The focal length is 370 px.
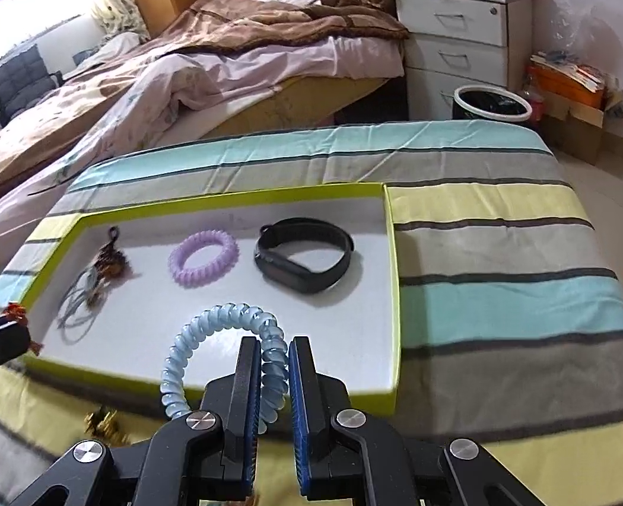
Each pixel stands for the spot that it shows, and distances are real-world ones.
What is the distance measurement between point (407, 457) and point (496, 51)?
1194 millimetres

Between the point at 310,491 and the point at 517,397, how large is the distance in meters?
0.145

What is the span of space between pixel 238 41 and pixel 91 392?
101.6 centimetres

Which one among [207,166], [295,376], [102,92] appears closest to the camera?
[295,376]

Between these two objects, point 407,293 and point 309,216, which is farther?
point 309,216

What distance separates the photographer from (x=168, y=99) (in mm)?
723

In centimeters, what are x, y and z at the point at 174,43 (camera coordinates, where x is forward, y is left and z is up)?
(156.1, 67.3, 108.7)

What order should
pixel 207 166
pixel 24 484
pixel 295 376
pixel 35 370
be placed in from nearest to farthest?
pixel 295 376 → pixel 24 484 → pixel 35 370 → pixel 207 166

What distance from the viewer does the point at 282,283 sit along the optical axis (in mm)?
234

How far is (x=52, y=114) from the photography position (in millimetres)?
1094

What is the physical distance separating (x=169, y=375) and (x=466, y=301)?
16.8 centimetres

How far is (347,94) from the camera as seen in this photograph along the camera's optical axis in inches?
42.33

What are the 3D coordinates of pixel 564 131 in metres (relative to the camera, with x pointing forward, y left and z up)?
(1.052, -0.943, 0.440)

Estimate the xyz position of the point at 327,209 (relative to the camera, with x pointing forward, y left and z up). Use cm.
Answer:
(26.2, -1.2, 3.1)

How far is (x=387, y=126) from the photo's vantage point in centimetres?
35.7

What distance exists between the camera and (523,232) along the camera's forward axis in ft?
0.770

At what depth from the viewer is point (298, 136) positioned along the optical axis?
375mm

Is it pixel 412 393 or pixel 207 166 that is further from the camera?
pixel 207 166

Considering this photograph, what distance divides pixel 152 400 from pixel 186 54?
35.69 inches

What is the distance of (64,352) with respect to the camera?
22.1 cm

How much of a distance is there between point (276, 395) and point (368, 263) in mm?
138

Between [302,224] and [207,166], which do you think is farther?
[207,166]

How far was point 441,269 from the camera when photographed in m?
0.227
